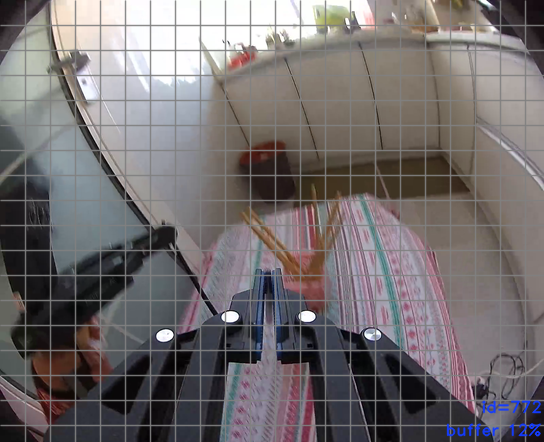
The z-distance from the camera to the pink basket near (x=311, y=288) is 34.6cm.
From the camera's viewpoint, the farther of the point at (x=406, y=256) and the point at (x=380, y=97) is the point at (x=380, y=97).
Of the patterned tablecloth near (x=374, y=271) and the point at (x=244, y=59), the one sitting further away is the point at (x=244, y=59).
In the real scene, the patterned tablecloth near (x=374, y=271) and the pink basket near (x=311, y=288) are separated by 16.9cm, point to point.
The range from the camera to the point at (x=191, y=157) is 77.9cm.
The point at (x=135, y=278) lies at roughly 41.5cm from the camera.
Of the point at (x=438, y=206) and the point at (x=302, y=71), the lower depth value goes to the point at (x=438, y=206).
